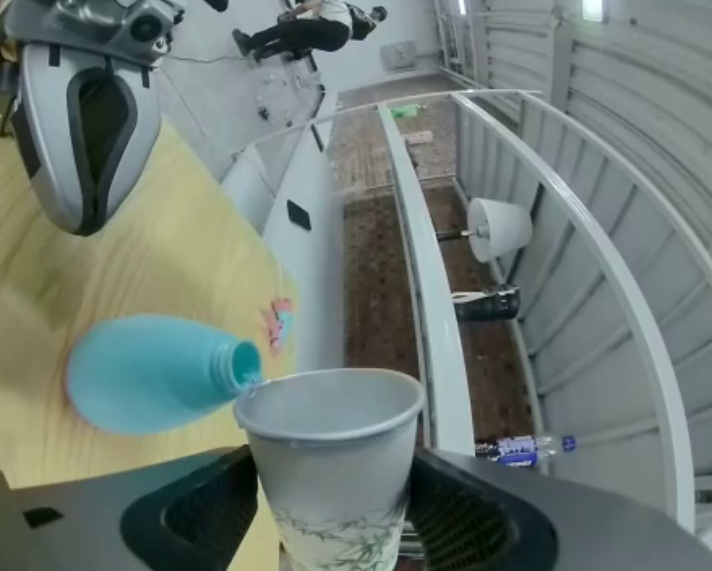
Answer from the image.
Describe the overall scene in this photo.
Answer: A gripper's dark jaws are around a pale cup, beside a light wooden tabletop with a teal vessel on it. Next to the table is a white-framed rack holding assorted items, and a second gray gripper-like device is at the upper left.
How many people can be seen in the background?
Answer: One person
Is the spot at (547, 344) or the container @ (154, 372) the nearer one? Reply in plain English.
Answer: Going with the container @ (154, 372).
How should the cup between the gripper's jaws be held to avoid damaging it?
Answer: Squeeze it only lightly, because its thin sides could buckle.
